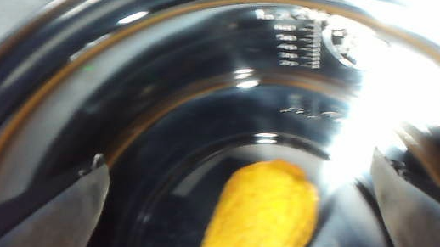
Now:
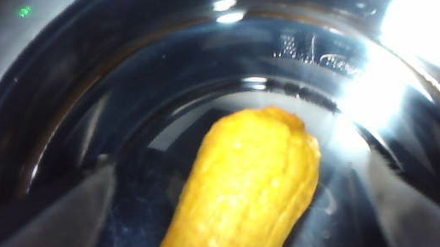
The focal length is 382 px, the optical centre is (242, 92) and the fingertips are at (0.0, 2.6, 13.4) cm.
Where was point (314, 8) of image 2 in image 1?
[314, 78]
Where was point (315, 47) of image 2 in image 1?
[315, 108]
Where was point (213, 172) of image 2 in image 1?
[233, 212]
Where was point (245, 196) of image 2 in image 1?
[258, 231]
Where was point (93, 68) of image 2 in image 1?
[133, 123]
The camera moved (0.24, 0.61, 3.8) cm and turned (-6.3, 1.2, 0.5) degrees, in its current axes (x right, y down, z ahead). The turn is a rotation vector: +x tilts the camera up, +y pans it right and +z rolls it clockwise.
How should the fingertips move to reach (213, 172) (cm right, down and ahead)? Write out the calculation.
Match in image 1: (233, 212)
Lens distortion: small
Corrected for the turn = (233, 212) rotated by (6.3, -1.2, -0.5) degrees = (226, 167)
Disparity in x = 226 − 213 = 13 px
Pixels from centre = 226 − 242 = -16 px
Depth = (focal length × move right − pixels from centre × move ahead) ÷ disparity = (382 × 0.24 − (-16) × 3.8) ÷ 13 = (91.68 − (-60.8)) ÷ 13 = 152.48 ÷ 13 = 11.7 cm
Right of the camera = (x − centre x) × depth ÷ focal length = (213 − 242) × 11.7 ÷ 382 = -0.9 cm
Down from the camera = (y − centre y) × depth ÷ focal length = (172 − 92) × 11.7 ÷ 382 = 2.5 cm
Offset = (right, down, depth) − fingertips = (-0.9, 2.5, 11.7) − (0.0, 2.6, 13.4) = (-0.9, -0.1, -1.7) cm
Between the fingers? yes
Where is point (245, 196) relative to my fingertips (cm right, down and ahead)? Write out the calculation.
Match in image 1: (258, 231)
Lens distortion: small
Corrected for the turn = (258, 231) rotated by (6.3, -1.2, -0.5) degrees = (251, 185)
Disparity in y = 185 − 196 = -11 px
Pixels from centre = 185 − 92 = 93 px
Depth = (focal length × move down − pixels from centre × move ahead) ÷ disparity = (382 × 0.61 − 93 × 3.8) ÷ (-11) = (233.02 − 353.4) ÷ (-11) = -120.38 ÷ (-11) = 10.9 cm
Right of the camera = (x − centre x) × depth ÷ focal length = (245 − 242) × 10.9 ÷ 382 = 0.1 cm
Down from the camera = (y − centre y) × depth ÷ focal length = (196 − 92) × 10.9 ÷ 382 = 3.0 cm
Offset = (right, down, depth) − fingertips = (0.1, 3.0, 10.9) − (0.0, 2.6, 13.4) = (0.1, 0.4, -2.5) cm
Between the fingers? yes
